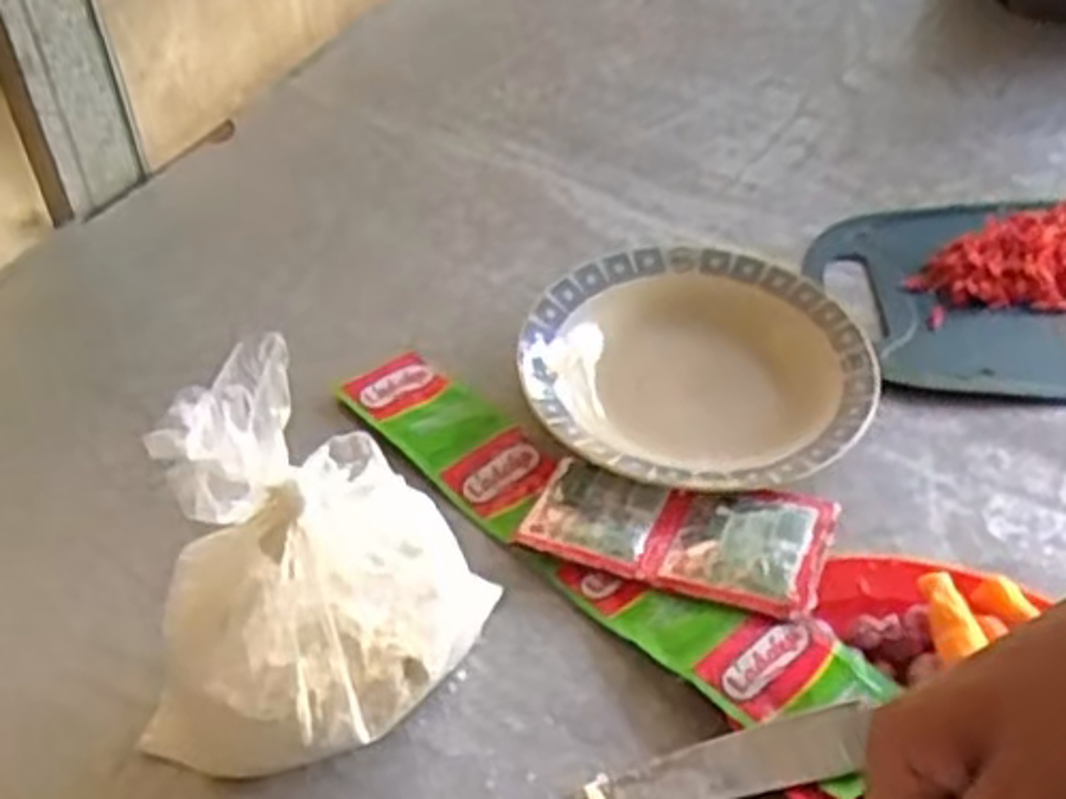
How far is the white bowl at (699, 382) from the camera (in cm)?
75.6
